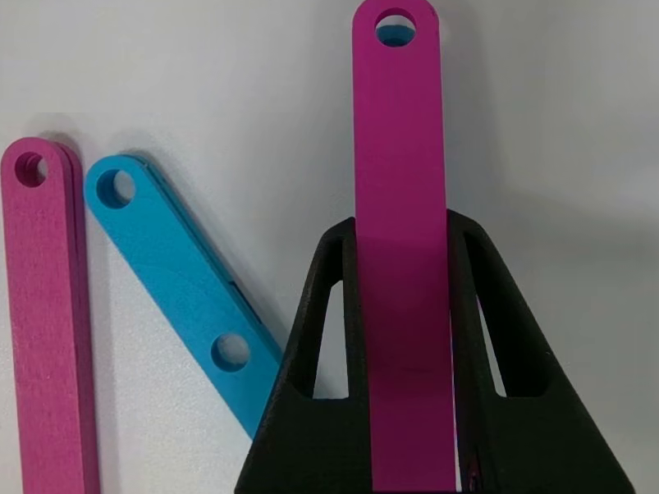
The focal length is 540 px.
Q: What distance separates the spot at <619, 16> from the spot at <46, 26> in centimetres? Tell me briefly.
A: About 14.7 cm apart.
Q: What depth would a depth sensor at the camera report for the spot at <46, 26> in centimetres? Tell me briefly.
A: Approximately 14.7 cm.
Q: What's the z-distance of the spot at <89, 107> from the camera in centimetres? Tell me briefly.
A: I'd estimate 14.7 cm.
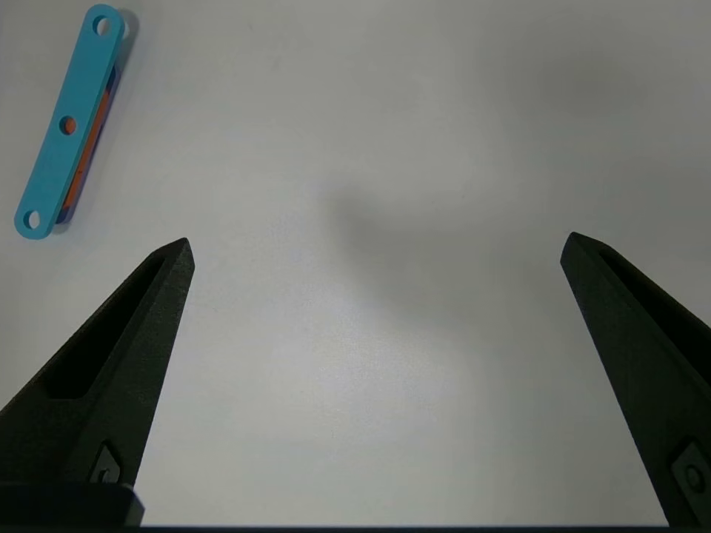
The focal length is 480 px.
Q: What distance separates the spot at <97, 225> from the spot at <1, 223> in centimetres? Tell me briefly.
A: About 5.8 cm apart.
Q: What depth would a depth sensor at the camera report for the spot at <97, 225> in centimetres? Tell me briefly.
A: Approximately 24.1 cm.
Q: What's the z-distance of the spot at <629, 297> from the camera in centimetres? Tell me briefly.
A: I'd estimate 9.6 cm.
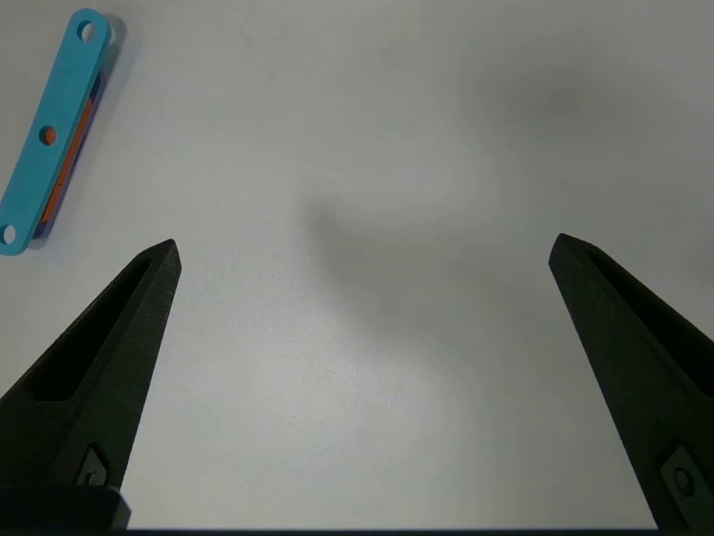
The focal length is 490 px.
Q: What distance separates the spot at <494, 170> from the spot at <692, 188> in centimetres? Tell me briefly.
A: About 7.4 cm apart.
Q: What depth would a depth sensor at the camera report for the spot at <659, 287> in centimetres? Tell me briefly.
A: Approximately 19.5 cm.
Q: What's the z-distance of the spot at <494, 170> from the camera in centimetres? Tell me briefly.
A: I'd estimate 20.2 cm.
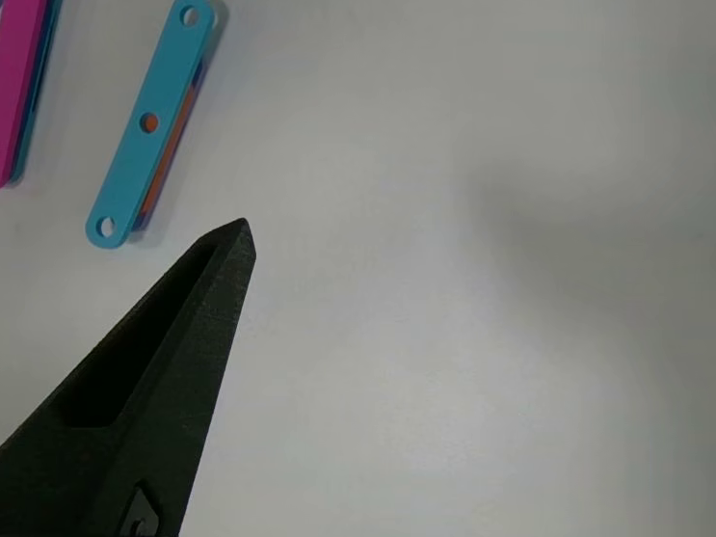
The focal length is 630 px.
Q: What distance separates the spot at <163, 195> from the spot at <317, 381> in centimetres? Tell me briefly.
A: About 11.2 cm apart.
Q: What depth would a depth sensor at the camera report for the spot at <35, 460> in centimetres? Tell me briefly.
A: Approximately 7.7 cm.
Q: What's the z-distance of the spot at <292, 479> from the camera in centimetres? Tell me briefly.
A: I'd estimate 27.9 cm.
